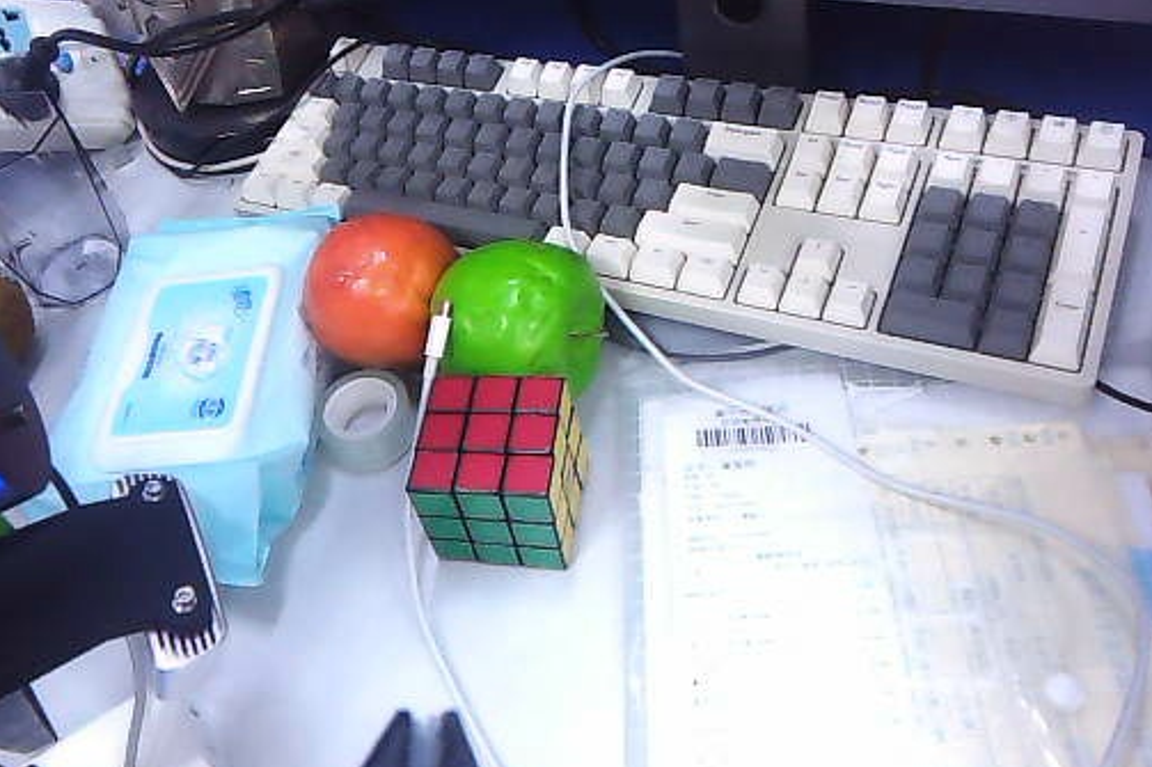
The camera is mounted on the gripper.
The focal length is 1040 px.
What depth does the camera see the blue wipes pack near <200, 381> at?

Its depth is about 0.487m.

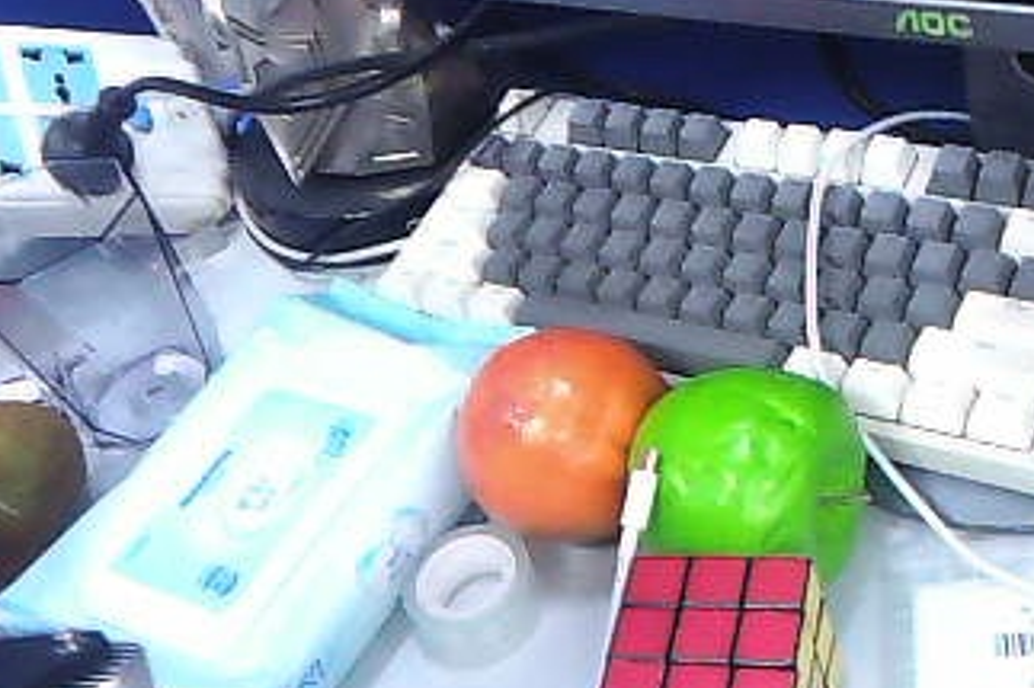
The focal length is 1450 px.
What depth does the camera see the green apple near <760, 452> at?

Its depth is about 0.454m.

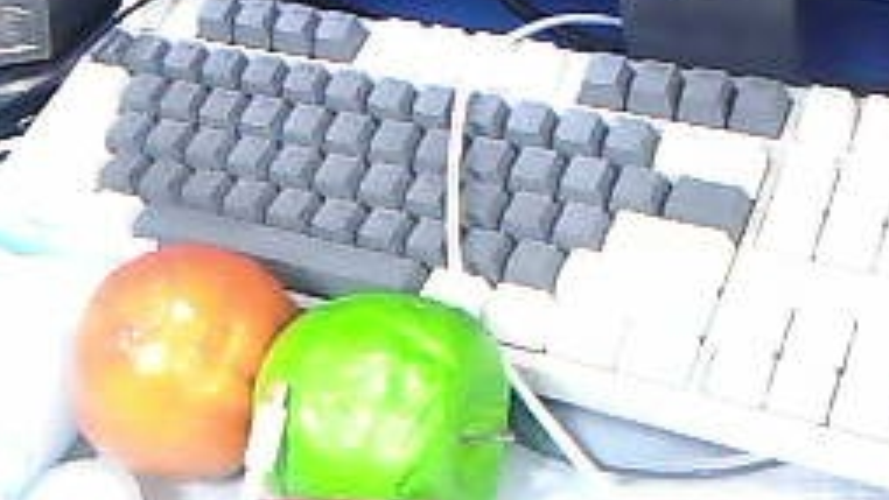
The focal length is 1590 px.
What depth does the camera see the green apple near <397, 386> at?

Its depth is about 0.463m.

